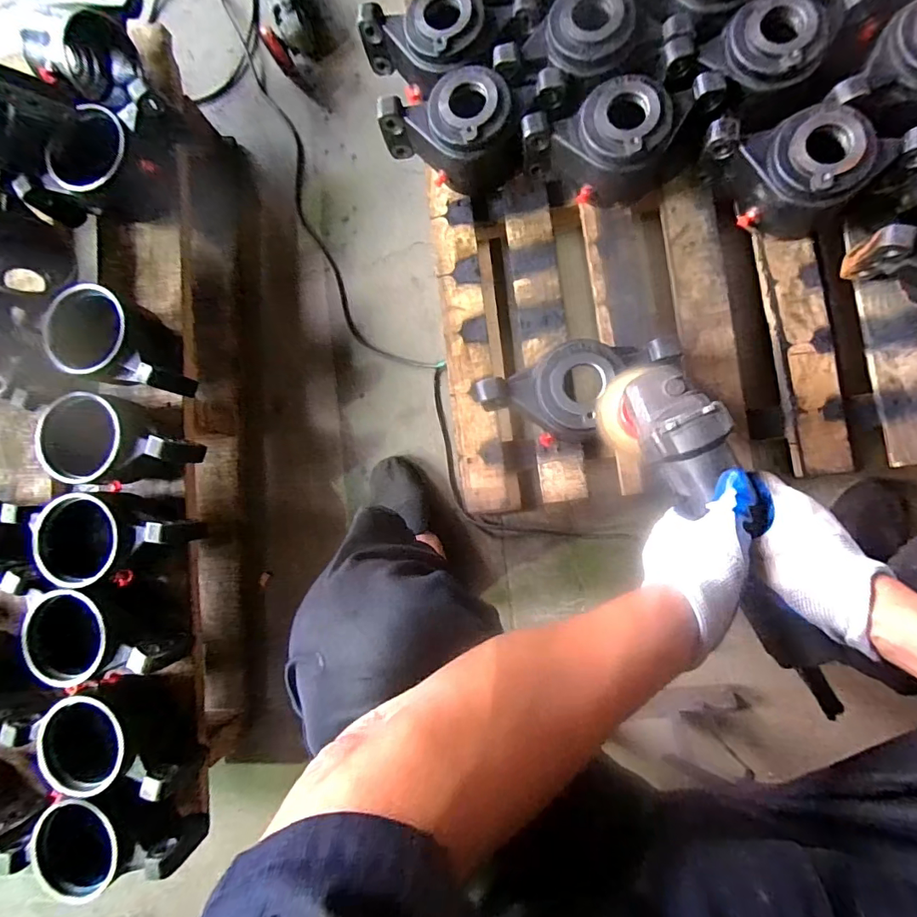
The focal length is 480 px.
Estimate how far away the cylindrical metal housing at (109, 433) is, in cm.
64.4
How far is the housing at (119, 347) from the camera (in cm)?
64.6
